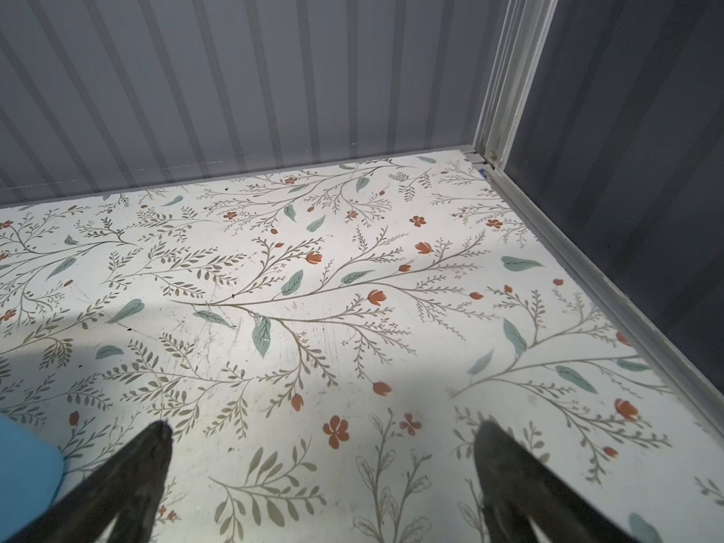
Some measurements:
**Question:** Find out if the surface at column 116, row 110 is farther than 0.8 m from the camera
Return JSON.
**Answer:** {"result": false}

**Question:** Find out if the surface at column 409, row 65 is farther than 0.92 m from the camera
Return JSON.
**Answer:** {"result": false}

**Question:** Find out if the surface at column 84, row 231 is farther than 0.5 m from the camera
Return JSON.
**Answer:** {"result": false}

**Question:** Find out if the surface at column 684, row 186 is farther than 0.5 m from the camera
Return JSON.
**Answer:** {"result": false}

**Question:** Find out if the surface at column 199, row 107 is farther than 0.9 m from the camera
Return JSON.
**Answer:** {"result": false}

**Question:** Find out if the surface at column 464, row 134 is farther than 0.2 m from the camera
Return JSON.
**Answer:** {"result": true}

